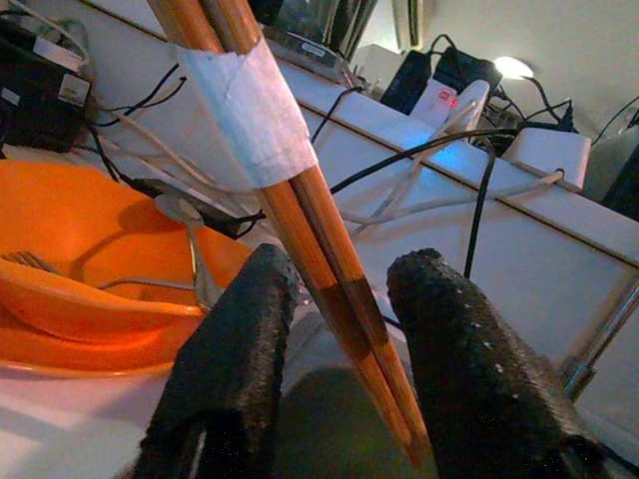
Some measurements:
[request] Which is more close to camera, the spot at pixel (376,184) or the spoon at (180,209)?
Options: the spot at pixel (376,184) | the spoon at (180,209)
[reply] the spoon at (180,209)
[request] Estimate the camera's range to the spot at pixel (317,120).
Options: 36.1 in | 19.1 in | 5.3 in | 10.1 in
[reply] 19.1 in
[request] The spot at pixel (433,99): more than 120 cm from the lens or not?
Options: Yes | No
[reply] No
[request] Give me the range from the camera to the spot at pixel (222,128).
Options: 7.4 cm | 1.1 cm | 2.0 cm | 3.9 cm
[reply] 7.4 cm
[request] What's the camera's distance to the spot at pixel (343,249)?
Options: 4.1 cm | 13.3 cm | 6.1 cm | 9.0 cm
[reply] 9.0 cm
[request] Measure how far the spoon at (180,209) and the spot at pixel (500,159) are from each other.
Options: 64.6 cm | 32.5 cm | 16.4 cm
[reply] 32.5 cm
